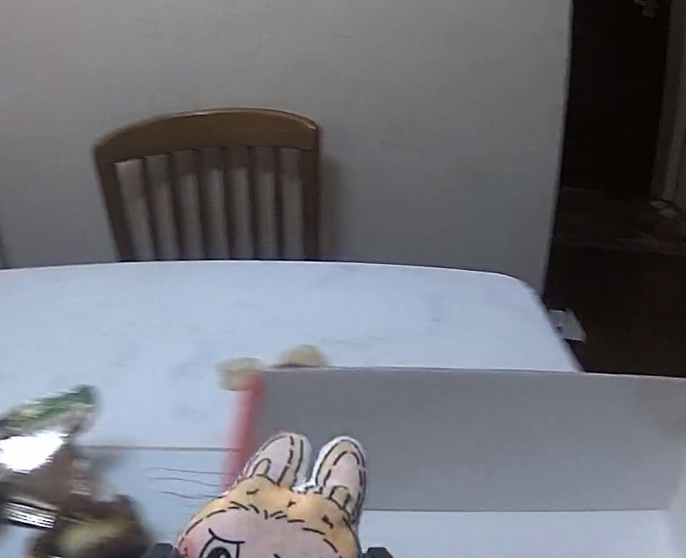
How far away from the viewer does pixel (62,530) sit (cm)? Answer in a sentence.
The estimated depth of pixel (62,530) from the camera is 35.2 cm.

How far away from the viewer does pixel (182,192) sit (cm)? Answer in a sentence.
The estimated depth of pixel (182,192) from the camera is 130.3 cm.

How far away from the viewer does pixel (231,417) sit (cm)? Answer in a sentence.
The estimated depth of pixel (231,417) from the camera is 46.9 cm.

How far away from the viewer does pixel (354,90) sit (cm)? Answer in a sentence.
The estimated depth of pixel (354,90) from the camera is 126.6 cm.

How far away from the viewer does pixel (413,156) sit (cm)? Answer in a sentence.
The estimated depth of pixel (413,156) from the camera is 133.4 cm.

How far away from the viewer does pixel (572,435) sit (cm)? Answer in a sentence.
The estimated depth of pixel (572,435) from the camera is 35.4 cm.

